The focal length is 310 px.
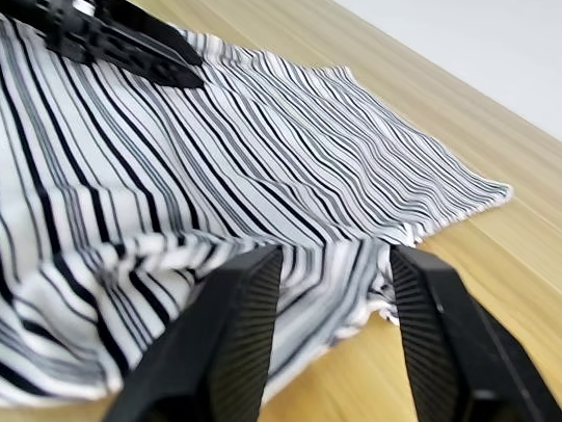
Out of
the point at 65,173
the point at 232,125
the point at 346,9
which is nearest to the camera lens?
the point at 65,173

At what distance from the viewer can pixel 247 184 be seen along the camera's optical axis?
23.2 cm

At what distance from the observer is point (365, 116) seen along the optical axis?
36.5 centimetres

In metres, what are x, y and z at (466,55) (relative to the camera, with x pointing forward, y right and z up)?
(0.570, 0.340, 0.284)

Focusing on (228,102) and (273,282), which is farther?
(228,102)

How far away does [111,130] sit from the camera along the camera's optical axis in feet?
0.744

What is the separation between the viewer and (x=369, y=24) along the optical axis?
2.142 ft

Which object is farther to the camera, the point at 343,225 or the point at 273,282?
the point at 343,225

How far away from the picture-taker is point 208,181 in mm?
223

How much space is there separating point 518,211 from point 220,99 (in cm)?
32.7

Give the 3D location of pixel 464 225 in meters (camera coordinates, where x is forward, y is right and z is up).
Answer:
(0.282, 0.171, -0.013)

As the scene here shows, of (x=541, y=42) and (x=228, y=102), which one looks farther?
(x=541, y=42)

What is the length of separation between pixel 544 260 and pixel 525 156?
227 millimetres

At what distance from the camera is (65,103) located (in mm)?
231

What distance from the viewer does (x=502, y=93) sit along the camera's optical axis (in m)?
0.547

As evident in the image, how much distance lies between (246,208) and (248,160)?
0.169 ft

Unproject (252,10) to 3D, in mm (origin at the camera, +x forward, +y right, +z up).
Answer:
(527, -43, 317)

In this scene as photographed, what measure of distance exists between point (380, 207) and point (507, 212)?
0.541 ft

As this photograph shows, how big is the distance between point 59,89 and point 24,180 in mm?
88

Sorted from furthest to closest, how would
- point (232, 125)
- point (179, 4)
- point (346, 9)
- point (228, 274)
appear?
point (346, 9) > point (179, 4) > point (232, 125) > point (228, 274)

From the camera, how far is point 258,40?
1.496 ft

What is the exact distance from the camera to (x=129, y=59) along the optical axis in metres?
0.261

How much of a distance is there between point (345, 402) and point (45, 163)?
21.1 cm
